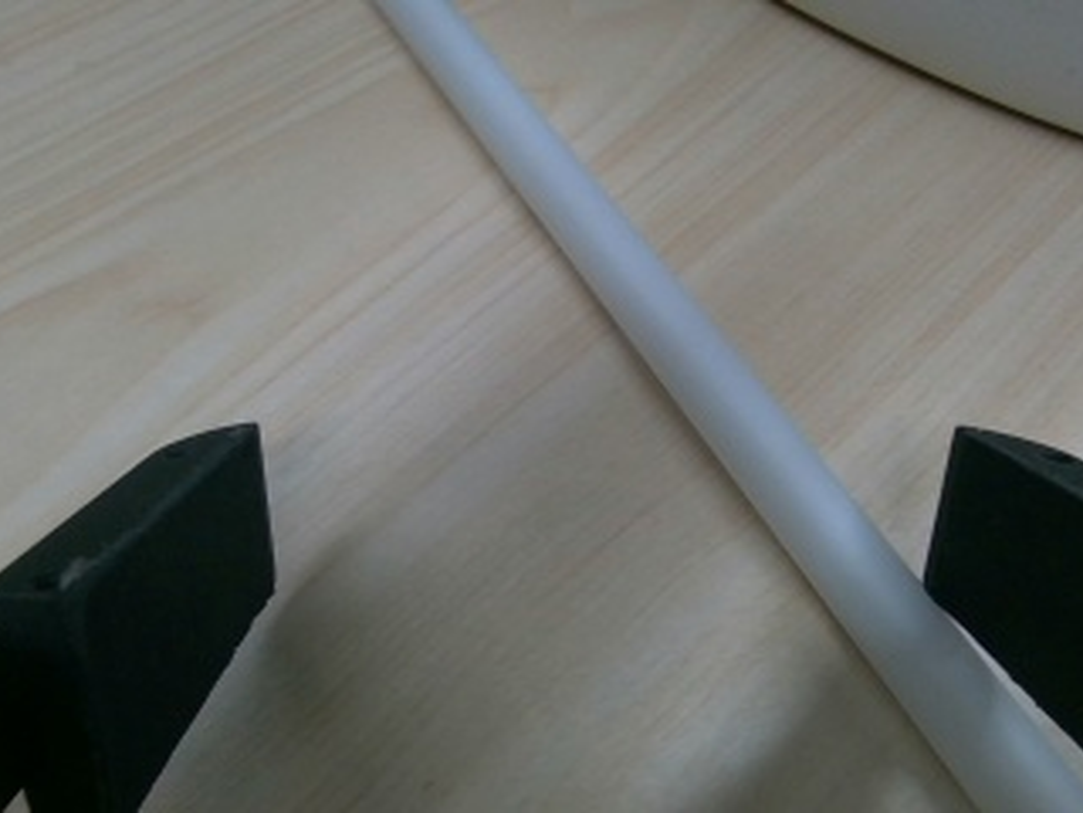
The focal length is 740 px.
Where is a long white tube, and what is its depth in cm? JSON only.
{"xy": [1017, 777], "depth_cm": 7.9}
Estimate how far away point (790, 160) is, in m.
0.140
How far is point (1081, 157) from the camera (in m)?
0.142
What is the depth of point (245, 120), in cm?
14.3
